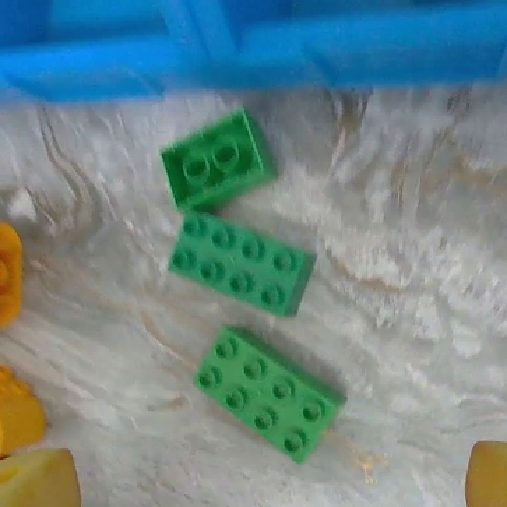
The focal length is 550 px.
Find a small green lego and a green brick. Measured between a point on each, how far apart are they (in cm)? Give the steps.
Small green lego: pixel (224, 161), depth ~ 25.9 cm
Green brick: pixel (242, 264), depth ~ 25.0 cm
Difference in the image plane ~ 5.0 cm
Depth difference = 25.9 - 25.0 = 0.9 cm
Total distance = sqrt(difference in the image plane**2 + depth difference**2) = sqrt(5.0**2 + 0.9**2) = 5.1 cm
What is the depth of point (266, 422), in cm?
24.0
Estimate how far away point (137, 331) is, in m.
0.29
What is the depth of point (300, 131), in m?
0.26
